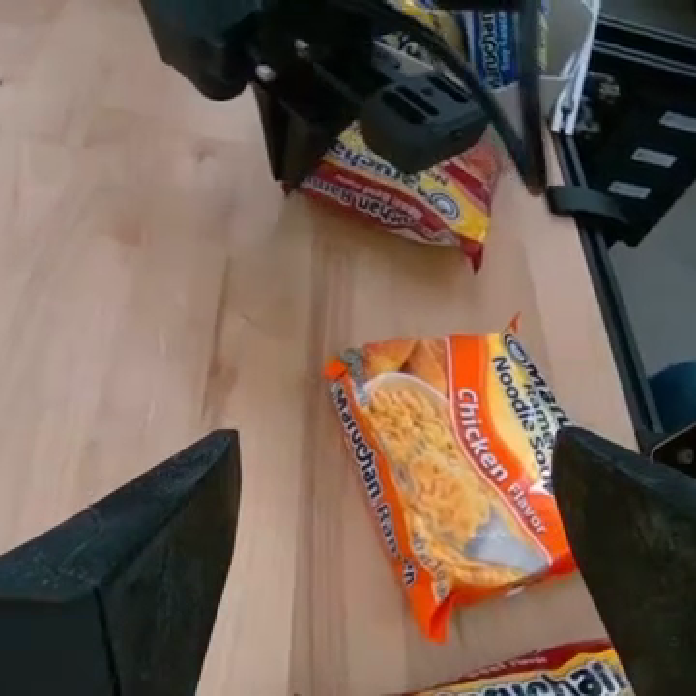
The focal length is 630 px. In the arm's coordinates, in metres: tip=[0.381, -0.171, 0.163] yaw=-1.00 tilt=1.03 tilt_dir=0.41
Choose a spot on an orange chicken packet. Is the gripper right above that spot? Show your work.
Orange chicken packet: pixel (453, 474)
Going straight down, the gripper lands at: (260, 664)
Error right in the picture: about 0.070 m
Error up in the picture: about 0.070 m
Picture right, in the arm's axes = (cos(yaw), sin(yaw)) = (cos(-1.00), sin(-1.00)) = (0.540, -0.841)
Picture up, in the arm's axes = (-sin(yaw), cos(yaw)) = (0.841, 0.540)
Move = error right * picture right + error up * picture up = 0.070 * (0.540, -0.841) + 0.070 * (0.841, 0.540) = (0.097, -0.021) m
Goal = tip + move = (0.381, -0.171) + (0.097, -0.021) = (0.478, -0.192) m
Length of the move = sqrt(0.097^2 + (-0.021)^2) = 0.099 m
Lined up (within 0.02 m)? 0.099 >= 0.02, so no
